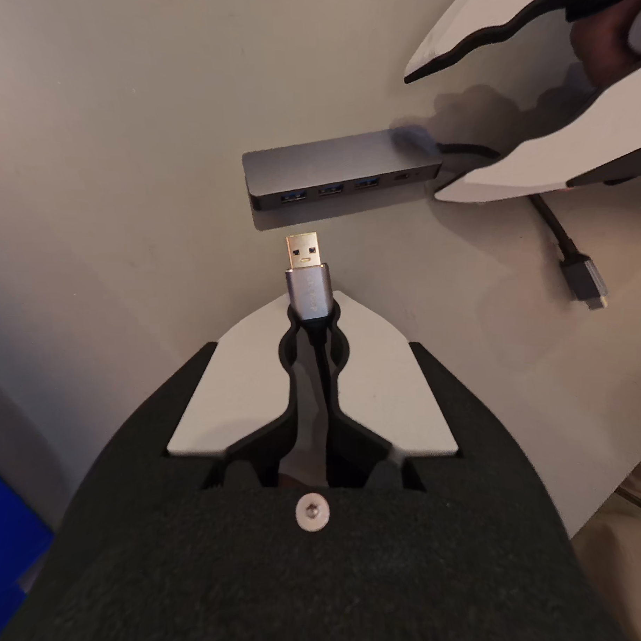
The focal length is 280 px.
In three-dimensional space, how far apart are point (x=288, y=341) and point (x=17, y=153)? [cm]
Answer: 17.4
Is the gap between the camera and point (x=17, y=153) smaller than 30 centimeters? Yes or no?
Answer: Yes.
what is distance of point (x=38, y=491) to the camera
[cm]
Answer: 13.6
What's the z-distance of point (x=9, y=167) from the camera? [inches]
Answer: 5.5
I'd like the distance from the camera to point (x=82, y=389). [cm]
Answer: 14.0
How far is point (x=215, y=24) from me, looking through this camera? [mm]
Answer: 153
